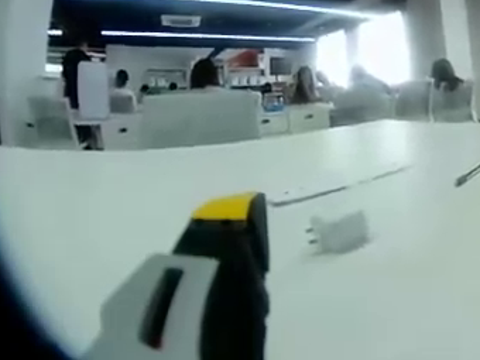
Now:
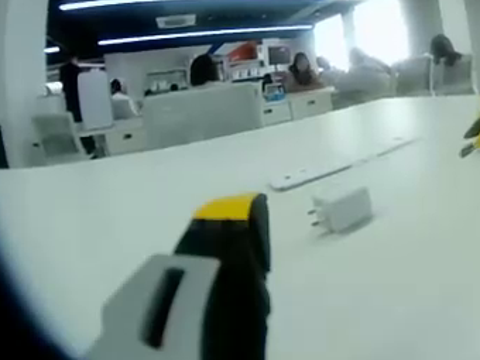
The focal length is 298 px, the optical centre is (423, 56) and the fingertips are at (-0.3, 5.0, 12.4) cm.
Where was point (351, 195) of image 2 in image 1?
[348, 216]
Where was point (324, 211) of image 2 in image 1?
[321, 229]
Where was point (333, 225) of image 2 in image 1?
[330, 244]
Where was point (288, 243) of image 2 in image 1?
[285, 259]
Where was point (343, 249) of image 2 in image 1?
[340, 268]
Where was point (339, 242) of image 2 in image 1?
[336, 261]
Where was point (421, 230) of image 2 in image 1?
[416, 255]
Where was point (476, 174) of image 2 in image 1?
[473, 200]
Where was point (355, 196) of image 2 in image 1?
[352, 218]
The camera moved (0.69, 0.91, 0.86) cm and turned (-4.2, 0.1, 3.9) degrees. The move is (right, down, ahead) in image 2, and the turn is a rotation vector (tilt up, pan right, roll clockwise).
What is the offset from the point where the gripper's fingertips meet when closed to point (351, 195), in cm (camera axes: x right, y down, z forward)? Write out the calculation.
Match in image 1: (348, 216)
Lens distortion: too large to triangulate
Depth ≈ 24.9 cm
Right of the camera ≈ -6.8 cm
Down from the camera ≈ 12.9 cm
From the fingertips = (right, down, depth) − fingertips = (-6.8, 12.9, 24.9) − (-0.3, 5.0, 12.4) = (-6.5, 7.9, 12.5) cm
Would closing now pinch that exact spot? no
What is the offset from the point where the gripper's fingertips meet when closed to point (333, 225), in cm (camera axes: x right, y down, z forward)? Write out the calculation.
Match in image 1: (330, 244)
Lens distortion: too large to triangulate
Depth ≈ 23.1 cm
Right of the camera ≈ -8.2 cm
Down from the camera ≈ 15.4 cm
From the fingertips = (right, down, depth) − fingertips = (-8.2, 15.4, 23.1) − (-0.3, 5.0, 12.4) = (-7.9, 10.4, 10.7) cm
Would closing now pinch that exact spot? no
